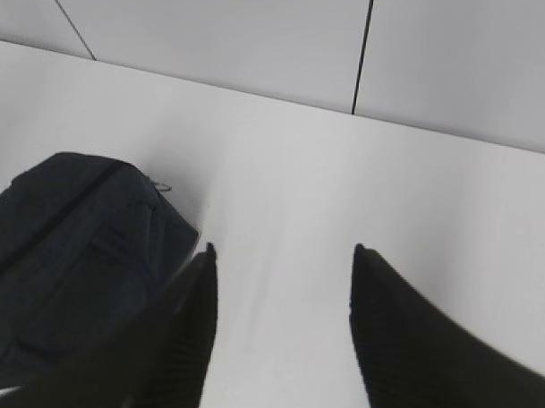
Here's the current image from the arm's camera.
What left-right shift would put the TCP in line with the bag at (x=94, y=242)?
left 0.160 metres
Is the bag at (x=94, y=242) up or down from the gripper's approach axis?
down
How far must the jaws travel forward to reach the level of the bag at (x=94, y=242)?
around 0.233 metres
